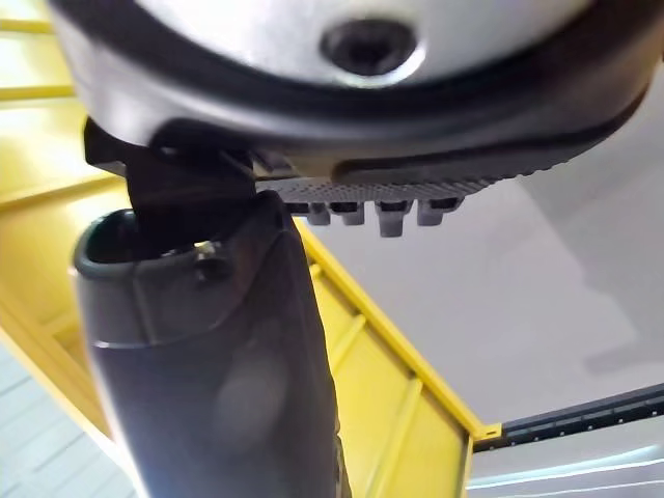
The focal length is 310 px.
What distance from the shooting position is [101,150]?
0.062 meters

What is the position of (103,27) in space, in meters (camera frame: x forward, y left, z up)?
(0.043, 0.032, 0.031)

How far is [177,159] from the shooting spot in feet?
0.200

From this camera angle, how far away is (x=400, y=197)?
0.280 ft

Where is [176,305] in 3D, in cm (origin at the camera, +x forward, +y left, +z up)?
(5.1, 2.6, -0.8)

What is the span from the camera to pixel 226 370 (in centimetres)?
5.7

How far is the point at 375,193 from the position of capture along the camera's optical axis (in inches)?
3.24

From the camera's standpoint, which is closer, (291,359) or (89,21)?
(89,21)

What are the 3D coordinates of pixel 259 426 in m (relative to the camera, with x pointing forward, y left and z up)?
(0.063, 0.016, -0.035)

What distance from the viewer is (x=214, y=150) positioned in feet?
0.200

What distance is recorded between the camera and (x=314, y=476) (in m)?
0.075

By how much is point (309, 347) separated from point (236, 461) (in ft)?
0.085

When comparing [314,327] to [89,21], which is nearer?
[89,21]

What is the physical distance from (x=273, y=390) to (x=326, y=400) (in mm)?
20

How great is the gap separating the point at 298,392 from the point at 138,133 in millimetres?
61

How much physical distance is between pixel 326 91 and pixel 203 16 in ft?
0.063

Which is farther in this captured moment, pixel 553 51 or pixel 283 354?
pixel 283 354

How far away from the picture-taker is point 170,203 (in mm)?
61

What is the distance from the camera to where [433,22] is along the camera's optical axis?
4.3 centimetres

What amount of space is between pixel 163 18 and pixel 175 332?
0.152 ft
